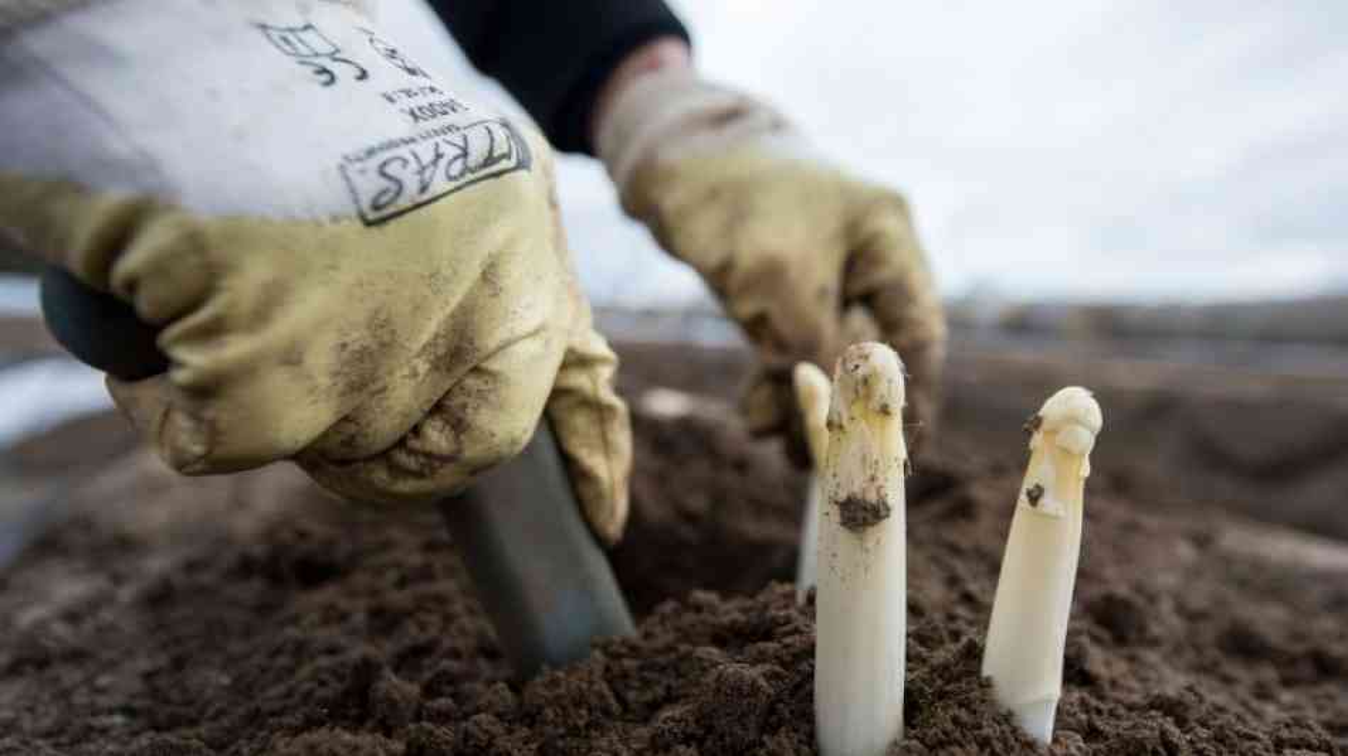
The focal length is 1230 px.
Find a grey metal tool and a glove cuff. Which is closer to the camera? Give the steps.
Grey metal tool: pixel (484, 522), depth ≈ 34.7 cm
Glove cuff: pixel (683, 125), depth ≈ 51.8 cm
Comparison: 34.7 < 51.8
Closer: grey metal tool
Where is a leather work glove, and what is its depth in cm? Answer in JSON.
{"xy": [775, 237], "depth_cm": 49.4}
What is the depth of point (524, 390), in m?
0.32
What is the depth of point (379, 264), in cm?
28.4
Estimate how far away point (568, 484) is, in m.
0.37
